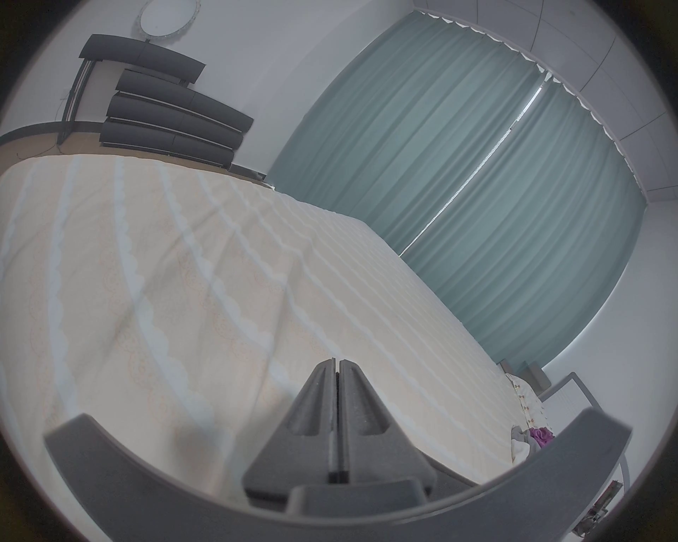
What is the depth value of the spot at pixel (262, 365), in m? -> 0.137 metres.
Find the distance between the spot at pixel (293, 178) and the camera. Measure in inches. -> 69.6 inches.
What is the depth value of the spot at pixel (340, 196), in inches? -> 61.3 inches.
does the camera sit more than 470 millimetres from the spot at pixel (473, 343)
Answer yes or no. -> Yes.
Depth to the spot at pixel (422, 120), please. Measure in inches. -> 44.8 inches.
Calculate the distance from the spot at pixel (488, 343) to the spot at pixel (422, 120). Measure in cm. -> 189.2 centimetres.
